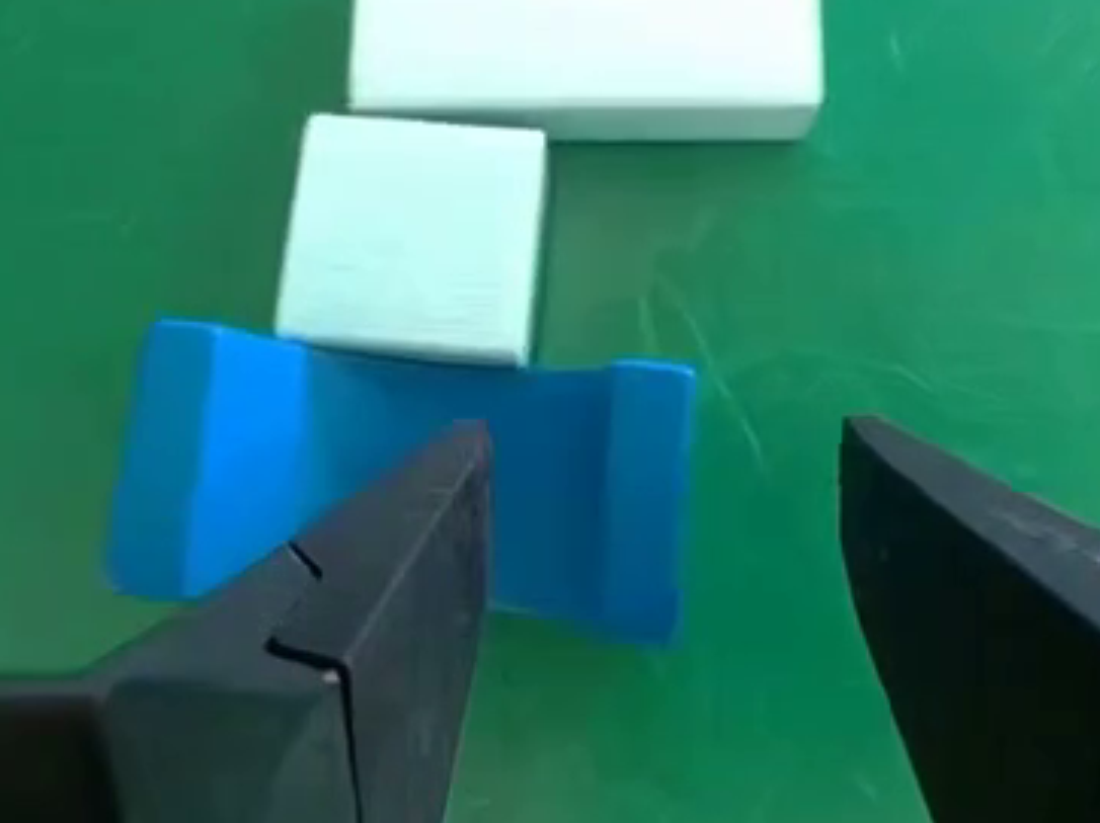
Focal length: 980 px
Of two statements, 'the blue block at <311, 426> is left of the centre' and 'the blue block at <311, 426> is right of the centre', which is false, the first or the second? -> The second
If every pixel's x is replaced by the image width minus x, which side of the mint brick at <584, 13> does the mint cube at <411, 241> land on, left or right? -> Right
After mirroring the image left-to-right, is the blue block at <311, 426> on the right or left side? -> Right
If a vertical crop line were drawn between the mint brick at <584, 13> and the mint cube at <411, 241>, which side, left or right, should you keep to retain the mint cube at <411, 241>? -> Left
